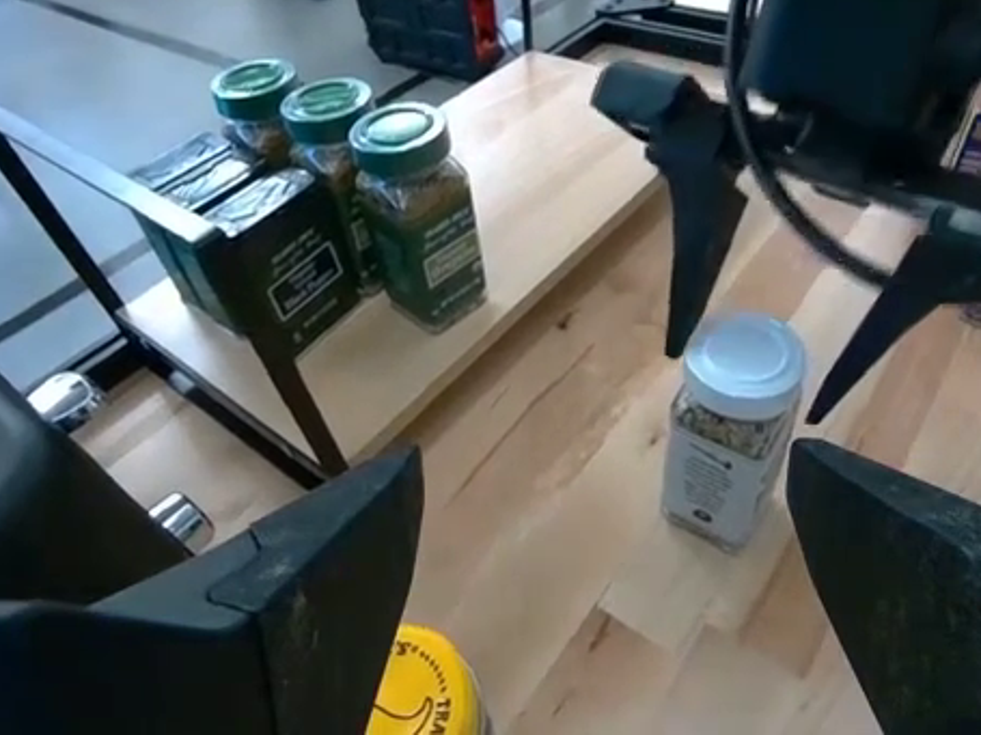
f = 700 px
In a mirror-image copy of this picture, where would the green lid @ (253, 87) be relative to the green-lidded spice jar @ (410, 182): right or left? right
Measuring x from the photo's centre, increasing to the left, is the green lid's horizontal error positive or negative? positive
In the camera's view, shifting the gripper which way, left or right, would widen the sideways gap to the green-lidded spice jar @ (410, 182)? right
